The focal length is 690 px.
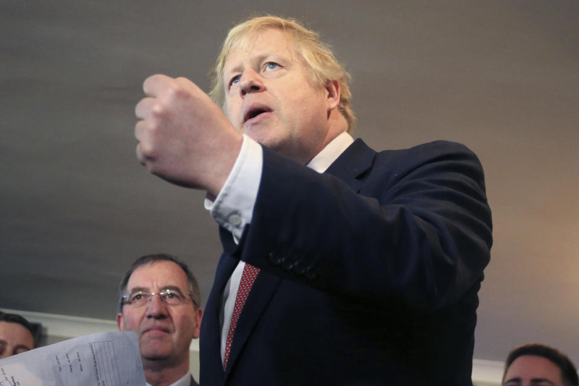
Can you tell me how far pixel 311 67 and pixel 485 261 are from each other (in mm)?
631

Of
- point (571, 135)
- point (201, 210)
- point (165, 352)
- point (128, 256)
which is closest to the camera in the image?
point (165, 352)

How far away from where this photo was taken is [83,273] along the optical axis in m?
6.25

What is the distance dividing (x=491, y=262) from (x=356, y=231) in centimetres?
521

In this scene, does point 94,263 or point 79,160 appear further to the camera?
point 94,263

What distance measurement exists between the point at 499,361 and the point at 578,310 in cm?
172

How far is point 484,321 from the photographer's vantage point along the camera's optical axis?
21.8 ft

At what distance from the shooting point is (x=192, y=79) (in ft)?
11.4

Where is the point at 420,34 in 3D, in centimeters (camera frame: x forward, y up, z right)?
(308, 71, 58)

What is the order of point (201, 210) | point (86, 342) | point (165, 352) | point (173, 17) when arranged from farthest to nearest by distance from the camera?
point (201, 210) → point (173, 17) → point (165, 352) → point (86, 342)

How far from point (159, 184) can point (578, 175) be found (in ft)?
8.76

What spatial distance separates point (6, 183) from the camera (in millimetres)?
4801

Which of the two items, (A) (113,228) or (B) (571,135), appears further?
(A) (113,228)

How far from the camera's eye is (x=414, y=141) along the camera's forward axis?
12.9 ft

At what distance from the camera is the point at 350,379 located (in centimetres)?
74

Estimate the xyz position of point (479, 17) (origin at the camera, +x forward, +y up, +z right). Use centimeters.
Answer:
(295, 75, 81)

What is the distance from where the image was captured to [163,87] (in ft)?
2.00

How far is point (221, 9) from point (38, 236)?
332 centimetres

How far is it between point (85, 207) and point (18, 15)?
2154 mm

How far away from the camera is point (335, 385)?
0.75 meters

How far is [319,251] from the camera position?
0.62 meters

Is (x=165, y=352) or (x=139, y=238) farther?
(x=139, y=238)

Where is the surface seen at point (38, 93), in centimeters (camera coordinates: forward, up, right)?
(372, 53, -135)
